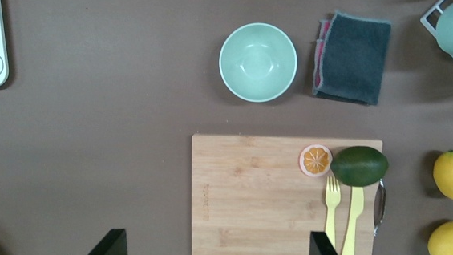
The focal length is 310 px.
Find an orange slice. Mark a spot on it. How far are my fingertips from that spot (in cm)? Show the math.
Where the fingertips would meet: pixel (221, 238), depth ≈ 16.4 cm
Orange slice: pixel (315, 159), depth ≈ 53.7 cm
Ahead = object depth − fingertip depth = 53.7 − 16.4 = 37.3 cm
Right of the fingertips ≈ 13.8 cm
Down from the fingertips ≈ 0.0 cm
Straight-line distance = √(ahead² + right² + down²) = √(37.3² + 13.8² + 0.0²) = 39.8 cm
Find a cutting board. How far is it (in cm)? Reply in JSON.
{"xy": [256, 206], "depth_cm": 55.3}
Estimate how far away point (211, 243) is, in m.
0.565
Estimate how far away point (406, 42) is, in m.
0.526
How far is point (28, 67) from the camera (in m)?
0.542
